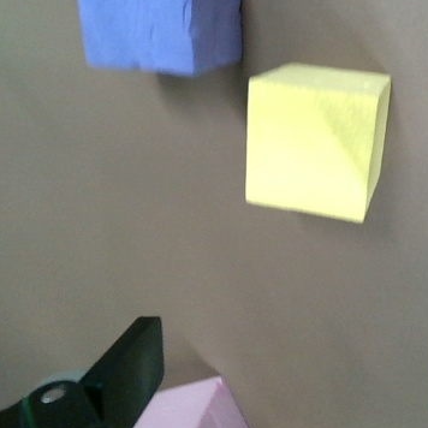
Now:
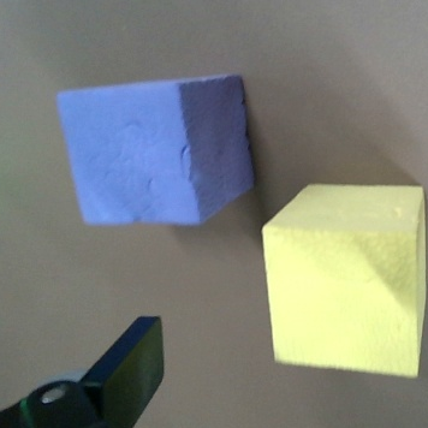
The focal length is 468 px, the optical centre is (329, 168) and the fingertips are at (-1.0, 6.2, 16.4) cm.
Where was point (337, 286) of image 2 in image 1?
[306, 137]
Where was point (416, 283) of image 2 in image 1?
[373, 142]
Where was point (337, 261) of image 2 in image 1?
[309, 114]
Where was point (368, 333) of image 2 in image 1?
[327, 181]
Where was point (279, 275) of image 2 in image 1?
[258, 122]
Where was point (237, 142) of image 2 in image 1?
[231, 14]
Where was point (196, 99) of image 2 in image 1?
out of view
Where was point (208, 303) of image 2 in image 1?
[187, 163]
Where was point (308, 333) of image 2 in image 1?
[277, 177]
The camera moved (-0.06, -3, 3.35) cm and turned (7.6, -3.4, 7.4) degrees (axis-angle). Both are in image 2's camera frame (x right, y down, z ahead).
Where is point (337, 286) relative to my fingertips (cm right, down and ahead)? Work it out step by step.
Same point in image 1: (306, 137)
Lens distortion: small
Corrected for the turn = (306, 137) rotated by (-7.6, 3.4, -7.4) degrees = (334, 200)
Shift in y = 200 - 286 = -86 px
Pixels from centre = 200 - 168 = 32 px
Depth = (focal length · move down - pixels from centre · move ahead) / shift = (468 · (-3) - 32 · 3.35) / (-86) = (-1404 - 107.2) / (-86) = -1511.2 / (-86) = 17.6 cm
Right of the camera = (x - centre x) · depth / focal length = (337 - 329) · 17.6 / 468 = 0.3 cm
Down from the camera = (y - centre y) · depth / focal length = (286 - 168) · 17.6 / 468 = 4.4 cm
From the fingertips = (right, down, depth) - fingertips = (0.3, 4.4, 17.6) - (-1.0, 6.2, 16.4) = (1.3, -1.8, 1.2) cm
Between the fingers? maybe
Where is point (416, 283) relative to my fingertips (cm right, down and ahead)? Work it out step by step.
Same point in image 1: (373, 142)
Lens distortion: small
Corrected for the turn = (373, 142) rotated by (-7.6, 3.4, -7.4) degrees = (401, 197)
Shift in y = 197 - 283 = -86 px
Pixels from centre = 197 - 168 = 29 px
Depth = (focal length · move down - pixels from centre · move ahead) / shift = (468 · (-3) - 29 · 3.35) / (-86) = (-1404 - 97.15) / (-86) = -1501.15 / (-86) = 17.5 cm
Right of the camera = (x - centre x) · depth / focal length = (416 - 329) · 17.5 / 468 = 3.3 cm
Down from the camera = (y - centre y) · depth / focal length = (283 - 168) · 17.5 / 468 = 4.3 cm
From the fingertips = (right, down, depth) - fingertips = (3.3, 4.3, 17.5) - (-1.0, 6.2, 16.4) = (4.3, -1.9, 1.1) cm
Between the fingers? maybe
